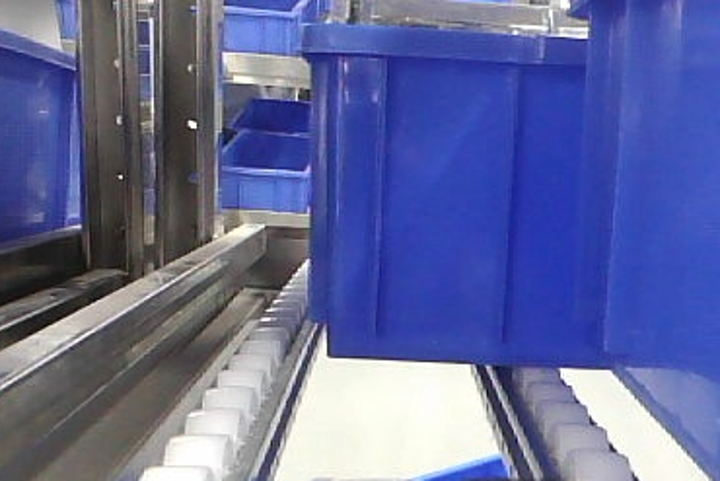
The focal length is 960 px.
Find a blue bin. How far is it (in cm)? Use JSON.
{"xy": [454, 230], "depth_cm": 51.8}
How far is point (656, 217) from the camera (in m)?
0.361
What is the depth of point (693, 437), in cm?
30.9
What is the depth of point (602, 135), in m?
0.443
